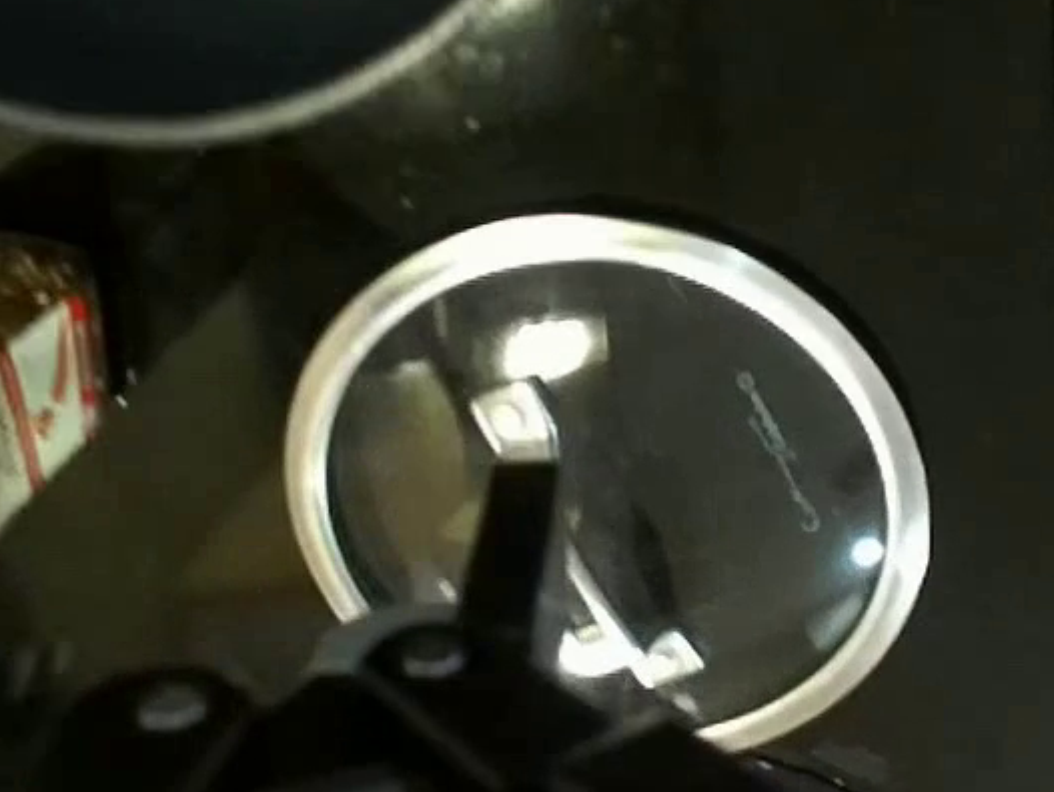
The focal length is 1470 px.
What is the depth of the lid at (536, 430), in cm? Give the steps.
True size ≈ 17.5 cm
Edge pixels: (313, 354), (925, 564)
Size in the image = sqrt((925 - 313)^2 + (564 - 354)^2) = 647 px
Depth = focal length * true size / size in the image = 1470 * 17.5 / 647 = 39.8 cm
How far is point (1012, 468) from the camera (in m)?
0.389
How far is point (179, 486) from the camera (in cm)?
42.8
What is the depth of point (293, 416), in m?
0.401
